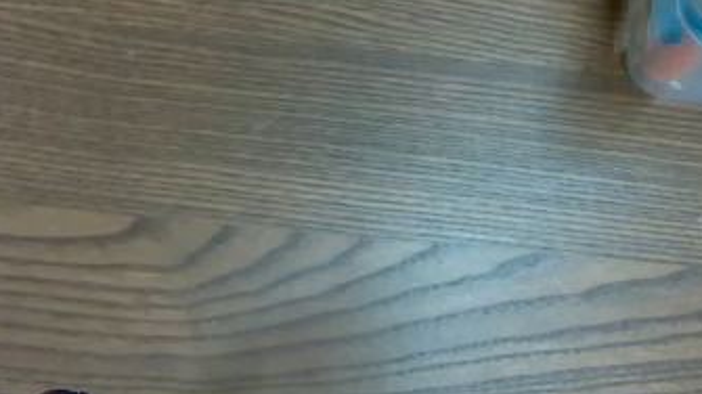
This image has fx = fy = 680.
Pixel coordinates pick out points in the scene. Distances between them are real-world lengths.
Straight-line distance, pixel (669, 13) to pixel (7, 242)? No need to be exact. 30 cm
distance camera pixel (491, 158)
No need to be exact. 32 cm
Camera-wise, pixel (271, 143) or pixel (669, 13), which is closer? pixel (669, 13)
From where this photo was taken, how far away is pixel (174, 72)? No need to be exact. 33 cm
